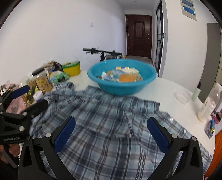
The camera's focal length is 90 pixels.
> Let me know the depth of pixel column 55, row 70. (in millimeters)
628 millimetres.
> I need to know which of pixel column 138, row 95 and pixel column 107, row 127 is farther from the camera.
Pixel column 138, row 95.
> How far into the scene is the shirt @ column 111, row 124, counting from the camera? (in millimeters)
271 millimetres.
